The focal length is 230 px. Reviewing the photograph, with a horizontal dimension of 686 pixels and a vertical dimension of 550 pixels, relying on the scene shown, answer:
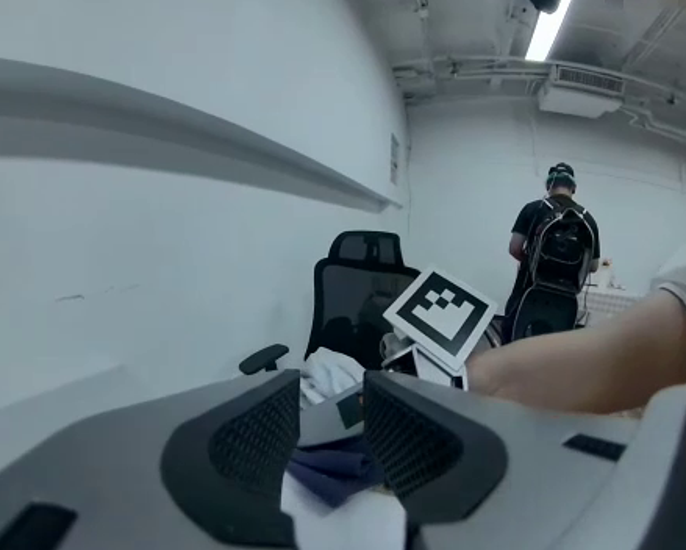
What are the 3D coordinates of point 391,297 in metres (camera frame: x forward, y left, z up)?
(0.990, -0.205, -0.097)

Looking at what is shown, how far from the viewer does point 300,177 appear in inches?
46.94

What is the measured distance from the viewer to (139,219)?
0.531 metres

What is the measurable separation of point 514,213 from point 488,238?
467mm

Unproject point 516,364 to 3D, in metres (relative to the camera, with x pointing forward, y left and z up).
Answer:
(0.147, -0.126, -0.066)

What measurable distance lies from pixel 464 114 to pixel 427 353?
3536mm

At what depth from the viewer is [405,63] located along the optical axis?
1912 millimetres

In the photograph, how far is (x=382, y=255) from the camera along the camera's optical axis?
100.1 centimetres

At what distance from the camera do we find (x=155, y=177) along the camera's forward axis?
547 mm

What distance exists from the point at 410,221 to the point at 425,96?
66.48 inches

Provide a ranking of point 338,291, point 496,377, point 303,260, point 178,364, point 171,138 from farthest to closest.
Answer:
point 303,260, point 338,291, point 178,364, point 171,138, point 496,377

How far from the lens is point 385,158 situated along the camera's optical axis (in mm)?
2039

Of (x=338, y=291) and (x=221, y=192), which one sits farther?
(x=338, y=291)

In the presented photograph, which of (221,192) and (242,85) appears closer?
(242,85)

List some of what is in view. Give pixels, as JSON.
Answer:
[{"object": "backpack", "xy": [552, 257]}]

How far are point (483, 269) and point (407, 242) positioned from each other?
106.2 cm

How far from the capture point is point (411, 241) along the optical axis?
311.1cm

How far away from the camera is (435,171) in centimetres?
283.1
